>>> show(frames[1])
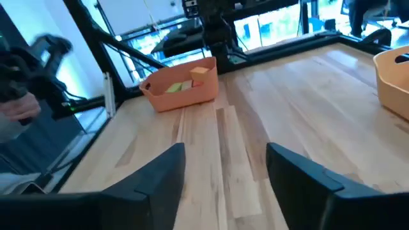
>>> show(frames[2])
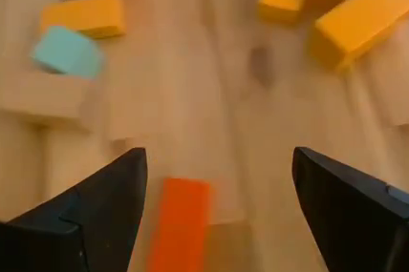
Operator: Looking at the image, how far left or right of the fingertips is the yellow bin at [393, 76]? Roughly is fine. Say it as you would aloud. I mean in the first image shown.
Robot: Right: thirty centimetres.
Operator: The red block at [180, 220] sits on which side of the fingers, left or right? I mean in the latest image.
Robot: Left.
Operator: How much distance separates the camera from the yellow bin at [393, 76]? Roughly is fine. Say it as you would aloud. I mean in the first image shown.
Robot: Thirty-five centimetres.
